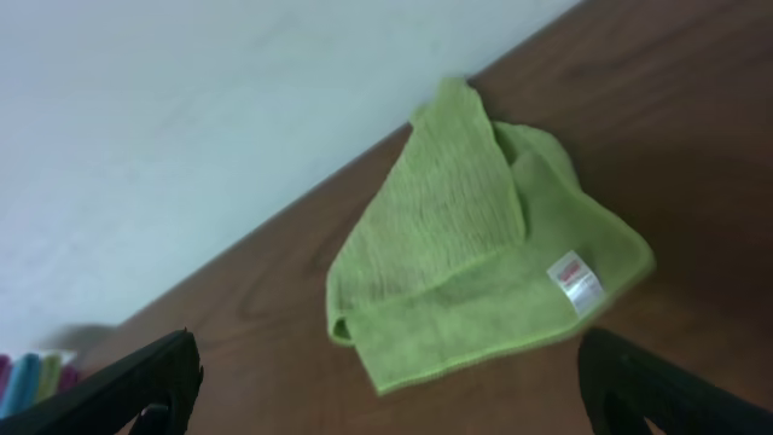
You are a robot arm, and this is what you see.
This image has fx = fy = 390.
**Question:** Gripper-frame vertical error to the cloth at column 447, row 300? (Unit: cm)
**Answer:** Move 10.4 cm down.

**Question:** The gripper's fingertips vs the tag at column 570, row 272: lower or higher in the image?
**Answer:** In the image, the gripper's fingertips appear lower than the tag at column 570, row 272.

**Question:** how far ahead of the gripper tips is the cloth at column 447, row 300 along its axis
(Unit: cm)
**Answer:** 16.3 cm ahead.

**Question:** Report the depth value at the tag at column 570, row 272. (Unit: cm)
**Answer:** About 24.5 cm.

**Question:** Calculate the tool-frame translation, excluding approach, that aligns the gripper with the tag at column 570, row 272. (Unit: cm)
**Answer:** Move the gripper 11.7 cm right and 6.3 cm down.

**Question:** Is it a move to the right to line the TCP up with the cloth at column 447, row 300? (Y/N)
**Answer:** Y.

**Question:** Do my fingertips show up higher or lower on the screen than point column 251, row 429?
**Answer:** The fingertips are higher in the photo.

